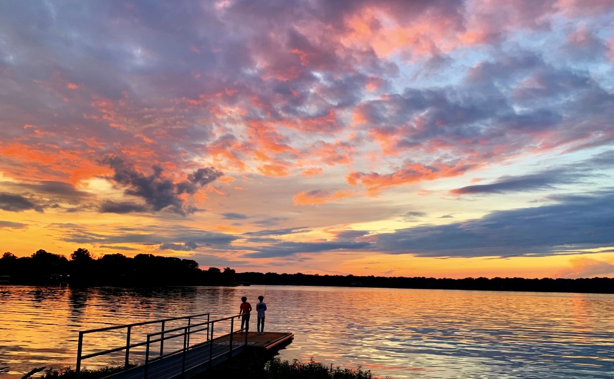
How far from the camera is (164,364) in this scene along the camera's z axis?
2073 centimetres

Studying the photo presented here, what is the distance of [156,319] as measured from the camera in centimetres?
5506

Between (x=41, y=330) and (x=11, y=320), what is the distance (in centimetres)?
1041

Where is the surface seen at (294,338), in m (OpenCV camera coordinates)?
(-1.06, 12.65, 42.06)

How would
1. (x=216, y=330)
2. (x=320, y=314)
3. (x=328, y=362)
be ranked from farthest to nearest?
(x=320, y=314) → (x=216, y=330) → (x=328, y=362)

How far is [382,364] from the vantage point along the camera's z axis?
1239 inches

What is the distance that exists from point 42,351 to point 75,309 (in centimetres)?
4058

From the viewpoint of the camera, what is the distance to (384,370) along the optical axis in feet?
95.0

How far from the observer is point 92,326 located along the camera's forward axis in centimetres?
4622

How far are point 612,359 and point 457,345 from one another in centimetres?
1141

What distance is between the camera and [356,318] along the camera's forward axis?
2785 inches

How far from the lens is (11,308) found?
65.9m

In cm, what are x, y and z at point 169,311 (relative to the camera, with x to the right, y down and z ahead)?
(-1951, 1731, 7050)

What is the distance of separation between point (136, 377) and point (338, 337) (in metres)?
29.6

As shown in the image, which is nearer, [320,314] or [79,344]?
[79,344]

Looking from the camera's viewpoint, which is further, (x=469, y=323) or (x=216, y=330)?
(x=469, y=323)

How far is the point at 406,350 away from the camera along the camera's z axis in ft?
125

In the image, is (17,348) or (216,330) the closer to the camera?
(17,348)

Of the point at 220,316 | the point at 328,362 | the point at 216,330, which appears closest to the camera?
the point at 328,362

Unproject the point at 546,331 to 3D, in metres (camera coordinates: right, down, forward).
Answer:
(28.06, 16.73, 58.25)

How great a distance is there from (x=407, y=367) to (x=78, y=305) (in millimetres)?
62134

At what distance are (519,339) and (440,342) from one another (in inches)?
430

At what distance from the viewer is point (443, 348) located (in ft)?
131
